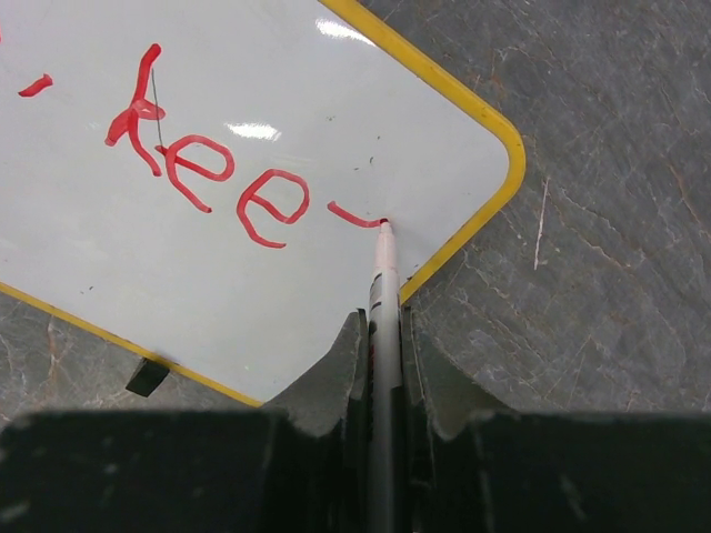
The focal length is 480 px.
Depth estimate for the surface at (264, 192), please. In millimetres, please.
188 mm
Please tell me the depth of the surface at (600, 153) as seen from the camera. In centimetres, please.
35.3 cm
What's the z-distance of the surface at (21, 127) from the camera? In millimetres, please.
188 mm
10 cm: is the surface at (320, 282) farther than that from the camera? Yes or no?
yes
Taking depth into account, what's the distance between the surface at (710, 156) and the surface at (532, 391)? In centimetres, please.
25.1 cm
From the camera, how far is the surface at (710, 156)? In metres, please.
0.378 m
